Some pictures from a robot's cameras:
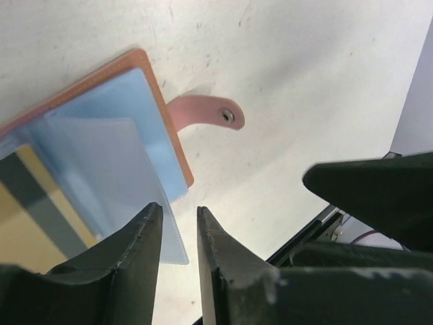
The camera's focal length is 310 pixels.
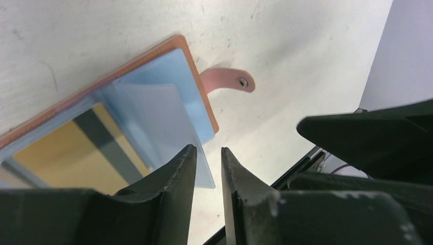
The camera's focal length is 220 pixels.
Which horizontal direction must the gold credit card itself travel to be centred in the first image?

right

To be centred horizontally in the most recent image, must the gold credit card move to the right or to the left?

right

